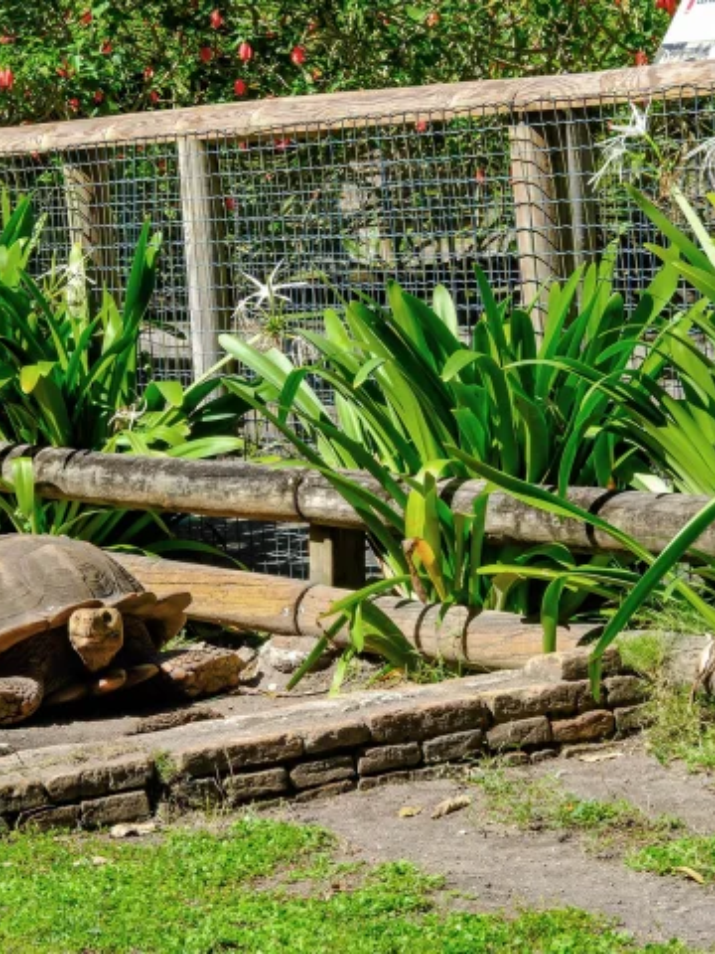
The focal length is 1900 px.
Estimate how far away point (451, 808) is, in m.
4.711
